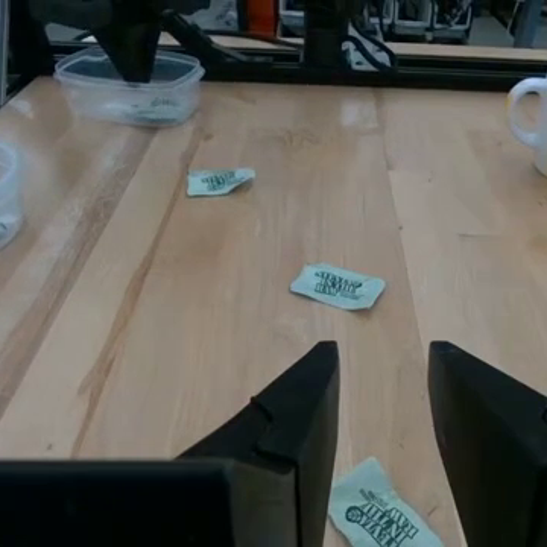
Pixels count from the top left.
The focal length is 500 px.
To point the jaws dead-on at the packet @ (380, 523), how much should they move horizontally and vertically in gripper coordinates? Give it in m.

Move 0.010 meters to the right and 0.125 meters down.

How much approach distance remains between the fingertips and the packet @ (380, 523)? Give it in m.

0.076 meters along the approach axis.

